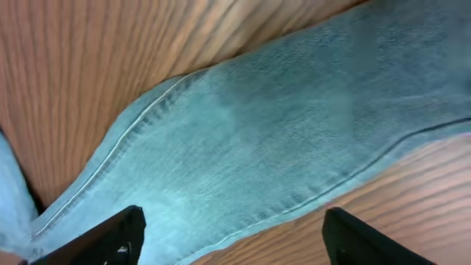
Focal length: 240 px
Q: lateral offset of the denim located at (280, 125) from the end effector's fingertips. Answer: 1.2 in right
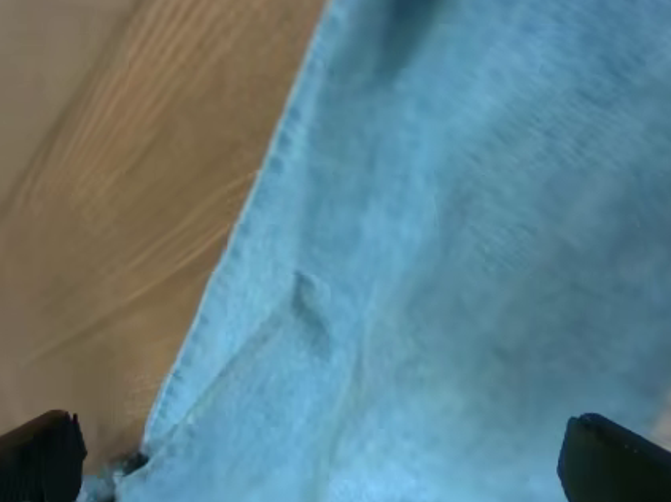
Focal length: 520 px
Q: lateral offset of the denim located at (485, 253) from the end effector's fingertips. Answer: 2.5 in right
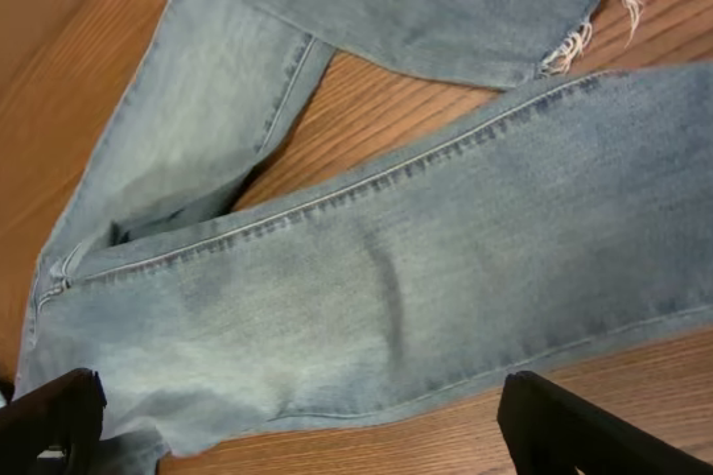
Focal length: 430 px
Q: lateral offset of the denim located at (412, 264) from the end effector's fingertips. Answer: 3.0 in right
